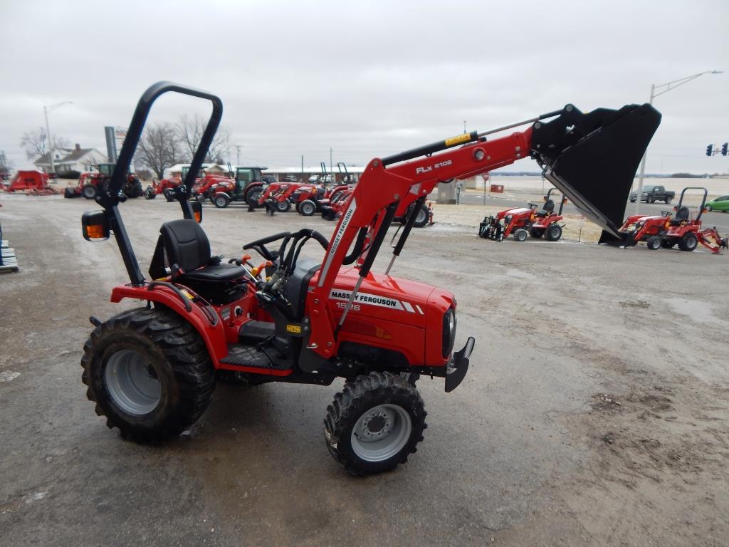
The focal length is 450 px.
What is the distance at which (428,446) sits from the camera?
346cm

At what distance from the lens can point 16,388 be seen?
13.4 feet

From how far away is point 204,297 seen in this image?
366 centimetres

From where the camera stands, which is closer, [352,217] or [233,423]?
[352,217]

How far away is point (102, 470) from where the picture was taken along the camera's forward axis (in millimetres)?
3035

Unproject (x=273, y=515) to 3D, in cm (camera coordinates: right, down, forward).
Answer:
(-55, 146, 271)

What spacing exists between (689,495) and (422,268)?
7149 mm

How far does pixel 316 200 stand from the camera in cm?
2142

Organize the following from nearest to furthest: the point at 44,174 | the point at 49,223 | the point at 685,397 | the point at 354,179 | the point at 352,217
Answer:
the point at 352,217, the point at 685,397, the point at 49,223, the point at 44,174, the point at 354,179

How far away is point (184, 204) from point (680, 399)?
5.04 metres

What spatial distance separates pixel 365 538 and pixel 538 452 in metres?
1.59

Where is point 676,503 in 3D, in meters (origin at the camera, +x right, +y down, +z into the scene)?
(2.03, 1.50, 2.92)

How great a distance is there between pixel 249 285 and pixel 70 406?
71.2 inches

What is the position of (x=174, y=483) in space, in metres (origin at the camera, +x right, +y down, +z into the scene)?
(-1.25, 1.37, 2.94)

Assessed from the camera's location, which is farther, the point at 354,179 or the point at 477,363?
the point at 354,179

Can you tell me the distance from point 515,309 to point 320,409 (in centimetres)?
429

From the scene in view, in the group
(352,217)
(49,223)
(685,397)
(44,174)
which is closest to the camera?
(352,217)

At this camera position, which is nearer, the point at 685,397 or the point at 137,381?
the point at 137,381

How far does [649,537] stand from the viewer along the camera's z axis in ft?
8.69

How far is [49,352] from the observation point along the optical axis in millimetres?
4883

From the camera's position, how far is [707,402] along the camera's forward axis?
4281mm

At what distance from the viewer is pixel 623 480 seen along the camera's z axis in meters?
3.14

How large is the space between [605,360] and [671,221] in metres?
11.8
